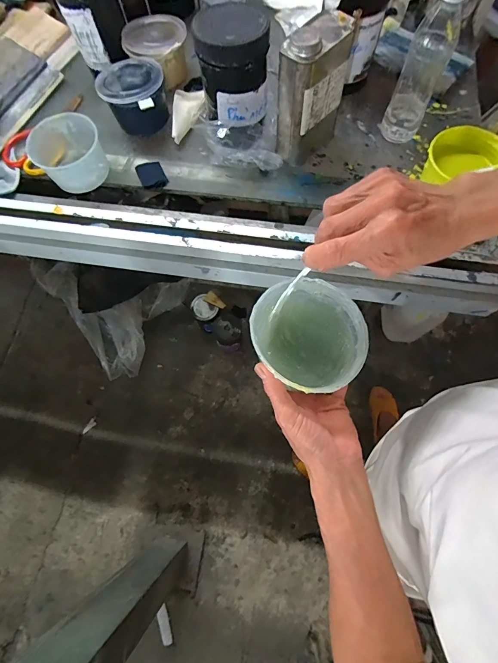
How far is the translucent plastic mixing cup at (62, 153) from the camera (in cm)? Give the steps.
Edge pixels: (26, 152), (104, 152)
True size: about 13.5 cm
Size in pixels = 104 - 26 = 78 px
Focal length: about 340 px
Depth = focal length * true size / size in pixels = 340 * 13.5 / 78 = 58.8 cm
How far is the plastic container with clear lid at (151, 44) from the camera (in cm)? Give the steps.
Edge pixels: (167, 14), (167, 90)
True size: about 14.3 cm
Size in pixels = 90 - 14 = 76 px
Depth = focal length * true size / size in pixels = 340 * 14.3 / 76 = 64.0 cm
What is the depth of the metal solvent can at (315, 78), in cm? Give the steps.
Edge pixels: (322, 12), (297, 165)
True size: about 24.0 cm
Size in pixels = sqrt((322 - 297)^2 + (165 - 12)^2) = 155 px
Depth = focal length * true size / size in pixels = 340 * 24.0 / 155 = 52.6 cm
